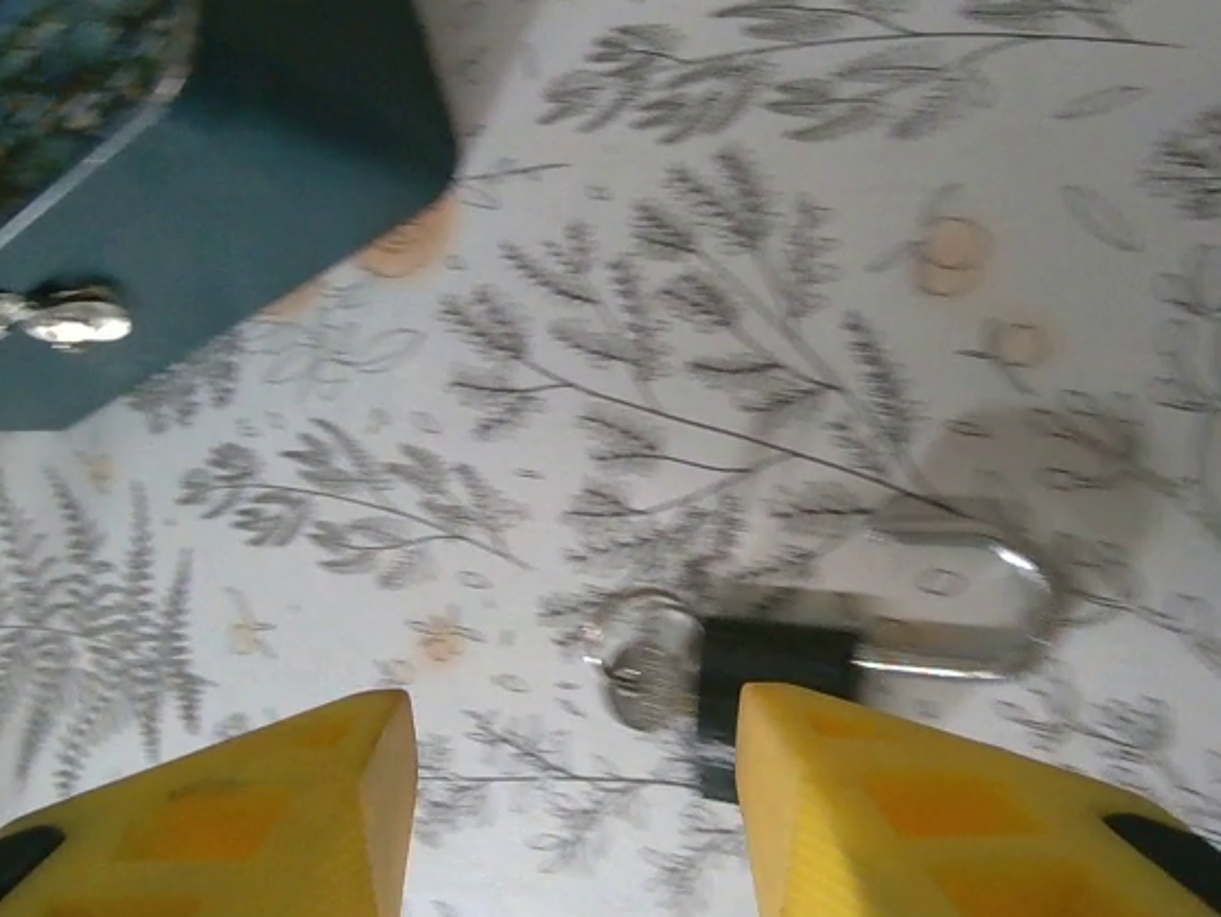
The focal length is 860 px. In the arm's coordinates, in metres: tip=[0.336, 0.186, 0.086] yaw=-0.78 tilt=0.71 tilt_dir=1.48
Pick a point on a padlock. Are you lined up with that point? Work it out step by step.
Padlock: pixel (659, 679)
Going straight down, the gripper lands at: (746, 633)
Gap right in the picture ≈ -0.021 m
Gap up in the picture ≈ -0.012 m
Picture right, in the arm's axes = (cos(yaw), sin(yaw)) = (cos(-0.78), sin(-0.78)) = (0.711, -0.703)
Picture up, in the arm's axes = (-sin(yaw), cos(yaw)) = (0.703, 0.711)
Move = gap right × picture right + gap up × picture up = -0.021 × (0.711, -0.703) + (-0.012) × (0.703, 0.711) = (-0.023, 0.006) m
Goal = tip + move = (0.336, 0.186) + (-0.023, 0.006) = (0.313, 0.192) m
Distance to move = √((-0.023)² + 0.006²) = 0.024 m
Lined up (within 0.02 m)? 0.024 ≥ 0.02, so no
